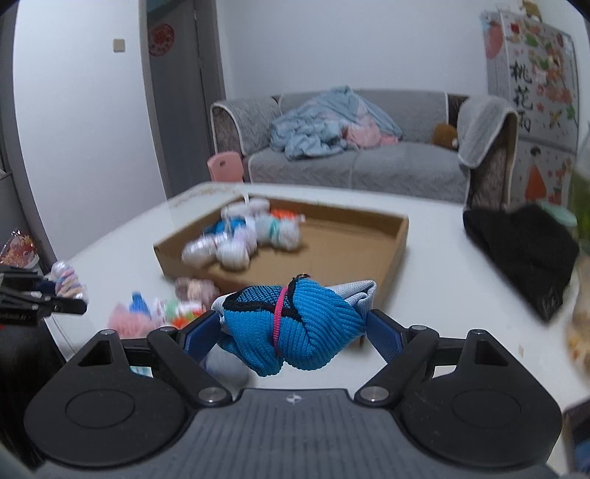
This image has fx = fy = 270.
- Pick the nearer of the black cloth at <523, 246> and the grey sofa at <368, 154>. Answer in a sentence.
- Of the black cloth at <523, 246> and the grey sofa at <368, 154>, the one in front from the camera's view is the black cloth.
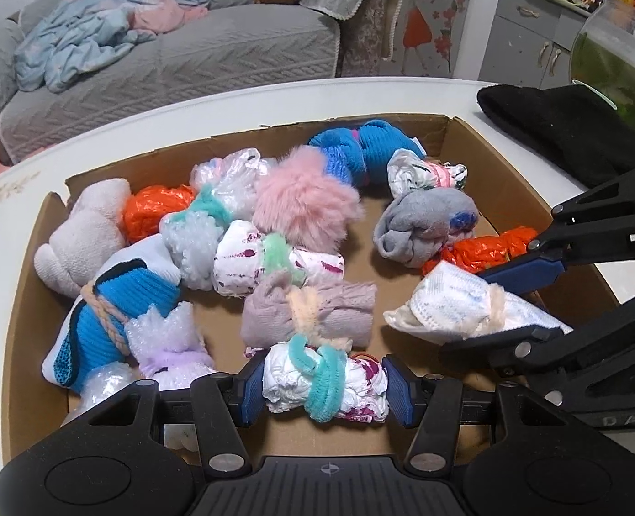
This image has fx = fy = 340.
- Pick the nearer of the pink fluffy ball at <304, 197> and the roll at <463, 307>. Answer in a sentence.
- Of the pink fluffy ball at <304, 197> and the roll at <463, 307>, the one in front from the camera's view is the roll.
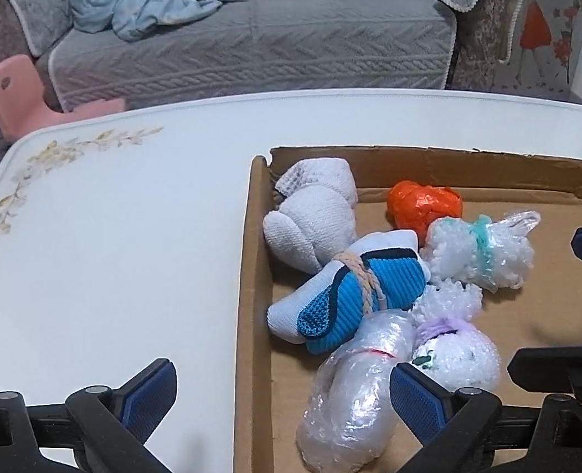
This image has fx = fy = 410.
- Pick the nearer of the grey sofa at <254, 32> and the shallow cardboard tray at <448, 165>. Answer in a sentence.
- Of the grey sofa at <254, 32> and the shallow cardboard tray at <448, 165>, the one in front from the camera's view is the shallow cardboard tray.
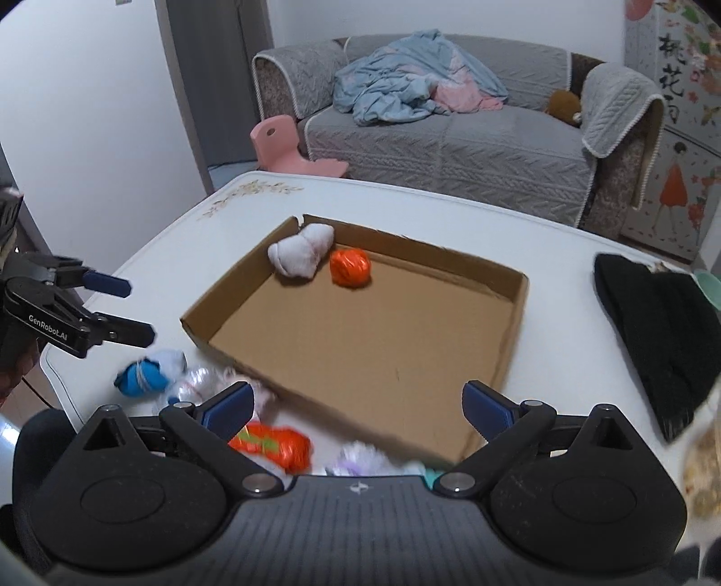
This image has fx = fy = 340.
- Pick the nearer of the surface at <418, 87> and the orange ball at <351, 267>. Answer in a sentence.
- Of the surface at <418, 87> and the orange ball at <351, 267>, the one in front from the camera's view is the orange ball at <351, 267>.
